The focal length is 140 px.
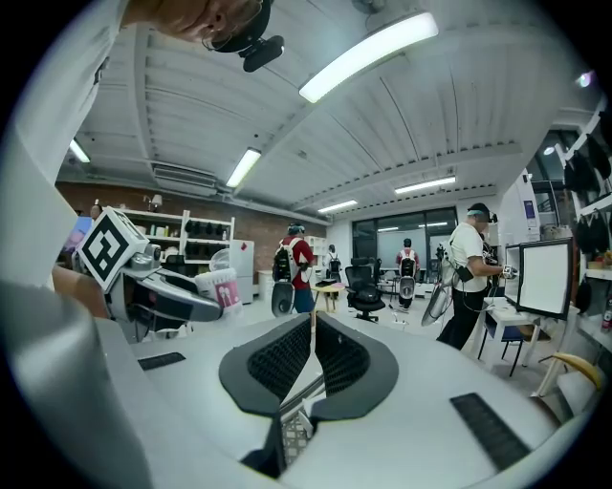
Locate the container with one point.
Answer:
(221, 287)

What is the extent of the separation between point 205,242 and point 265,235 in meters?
1.817

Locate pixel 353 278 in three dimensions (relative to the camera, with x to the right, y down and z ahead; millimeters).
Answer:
(726, 623, 2473)

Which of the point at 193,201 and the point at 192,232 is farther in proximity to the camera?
the point at 193,201

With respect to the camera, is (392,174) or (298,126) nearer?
(298,126)

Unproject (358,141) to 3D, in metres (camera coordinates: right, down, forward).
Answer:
(0.694, -1.543, 1.881)

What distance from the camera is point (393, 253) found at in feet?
14.393

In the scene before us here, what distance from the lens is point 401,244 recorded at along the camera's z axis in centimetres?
424.1

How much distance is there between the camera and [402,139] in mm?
1695

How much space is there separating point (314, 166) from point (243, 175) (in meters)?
1.326

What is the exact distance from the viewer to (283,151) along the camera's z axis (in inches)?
85.52

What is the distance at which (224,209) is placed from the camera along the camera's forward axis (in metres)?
3.379

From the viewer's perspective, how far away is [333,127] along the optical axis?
1653 millimetres

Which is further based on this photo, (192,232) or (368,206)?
(368,206)

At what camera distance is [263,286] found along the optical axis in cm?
369.3

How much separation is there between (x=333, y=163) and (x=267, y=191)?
199.6cm

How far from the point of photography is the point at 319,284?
233.0cm

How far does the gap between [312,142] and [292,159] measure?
0.548 m
